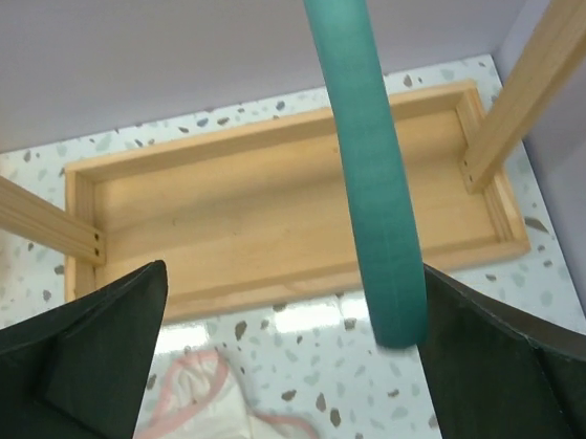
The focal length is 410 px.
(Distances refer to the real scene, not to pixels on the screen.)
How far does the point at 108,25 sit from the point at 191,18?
9.3 cm

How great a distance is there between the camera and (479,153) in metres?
0.49

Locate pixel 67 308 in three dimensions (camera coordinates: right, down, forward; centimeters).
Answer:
(-5.5, 2.2, 9.9)

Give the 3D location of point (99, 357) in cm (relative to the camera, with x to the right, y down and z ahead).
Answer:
(-4.6, 3.3, 9.7)

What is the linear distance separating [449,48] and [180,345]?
0.55 metres

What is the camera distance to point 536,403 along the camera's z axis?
2.80 inches

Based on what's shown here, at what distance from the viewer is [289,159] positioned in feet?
1.93

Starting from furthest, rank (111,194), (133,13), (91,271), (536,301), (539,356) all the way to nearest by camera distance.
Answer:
(111,194) → (91,271) → (536,301) → (133,13) → (539,356)

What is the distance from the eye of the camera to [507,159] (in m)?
0.56

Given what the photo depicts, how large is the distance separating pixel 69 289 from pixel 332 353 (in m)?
0.34

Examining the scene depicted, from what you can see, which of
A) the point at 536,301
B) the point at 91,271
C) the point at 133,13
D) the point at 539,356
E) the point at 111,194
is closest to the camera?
the point at 539,356

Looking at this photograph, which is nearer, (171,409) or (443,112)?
(171,409)

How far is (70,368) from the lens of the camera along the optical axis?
0.09 meters

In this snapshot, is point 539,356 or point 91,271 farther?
point 91,271

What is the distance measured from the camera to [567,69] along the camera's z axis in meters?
0.32

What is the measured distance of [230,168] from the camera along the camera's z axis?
0.59 meters

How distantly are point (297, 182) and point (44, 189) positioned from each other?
39.0cm

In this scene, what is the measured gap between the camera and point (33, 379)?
0.239 ft

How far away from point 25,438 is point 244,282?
18.65 inches

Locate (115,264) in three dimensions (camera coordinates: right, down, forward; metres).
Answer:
(-0.247, 0.063, 0.570)

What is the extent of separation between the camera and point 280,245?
0.55 meters

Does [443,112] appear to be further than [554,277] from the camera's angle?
Yes

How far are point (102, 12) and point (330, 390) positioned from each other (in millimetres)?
505
